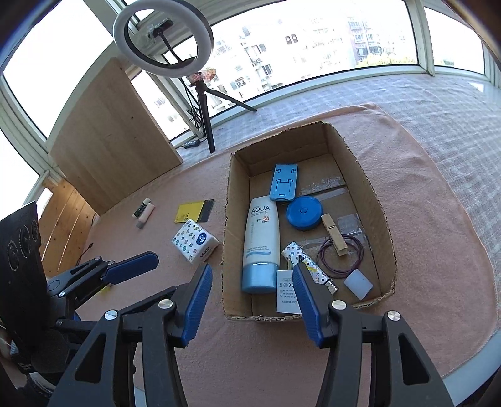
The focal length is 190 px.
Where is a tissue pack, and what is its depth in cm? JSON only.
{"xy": [195, 246], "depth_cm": 28.7}
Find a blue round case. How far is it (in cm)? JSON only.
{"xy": [304, 215], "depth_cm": 24.8}
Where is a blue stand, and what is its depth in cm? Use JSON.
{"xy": [283, 183], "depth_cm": 28.6}
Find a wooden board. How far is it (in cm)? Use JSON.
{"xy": [112, 137], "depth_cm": 45.4}
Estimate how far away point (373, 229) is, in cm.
18.4
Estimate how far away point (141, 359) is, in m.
0.240
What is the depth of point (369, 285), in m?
0.165
